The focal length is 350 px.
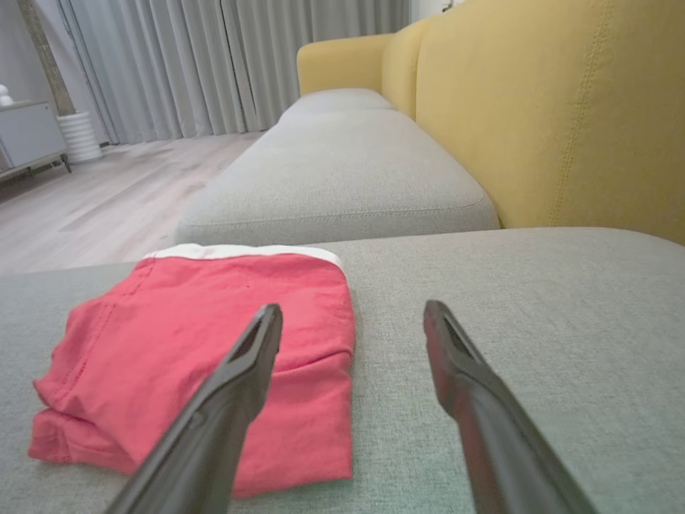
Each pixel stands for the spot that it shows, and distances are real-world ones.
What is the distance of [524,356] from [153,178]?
2.440 m

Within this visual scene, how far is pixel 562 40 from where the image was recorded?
45.0 cm

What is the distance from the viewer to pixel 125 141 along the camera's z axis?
349.4 cm

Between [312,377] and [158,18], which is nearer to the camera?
[312,377]

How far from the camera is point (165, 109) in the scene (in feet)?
11.063

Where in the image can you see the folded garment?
(212, 357)

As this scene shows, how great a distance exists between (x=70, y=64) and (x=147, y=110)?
66.3cm

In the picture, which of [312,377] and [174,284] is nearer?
[312,377]

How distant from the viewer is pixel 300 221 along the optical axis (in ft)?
1.860

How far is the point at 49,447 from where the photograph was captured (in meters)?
0.160

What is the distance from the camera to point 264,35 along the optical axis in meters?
3.136

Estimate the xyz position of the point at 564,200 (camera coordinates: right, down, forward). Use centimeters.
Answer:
(31.2, -7.9, 49.2)

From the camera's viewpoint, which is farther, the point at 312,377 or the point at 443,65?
the point at 443,65

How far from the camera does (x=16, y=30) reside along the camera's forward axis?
8.454 feet

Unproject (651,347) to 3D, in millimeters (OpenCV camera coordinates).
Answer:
(194, 56, 209)

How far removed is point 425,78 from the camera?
4.036ft

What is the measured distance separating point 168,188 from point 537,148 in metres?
1.949

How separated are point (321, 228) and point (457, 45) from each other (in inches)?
24.68
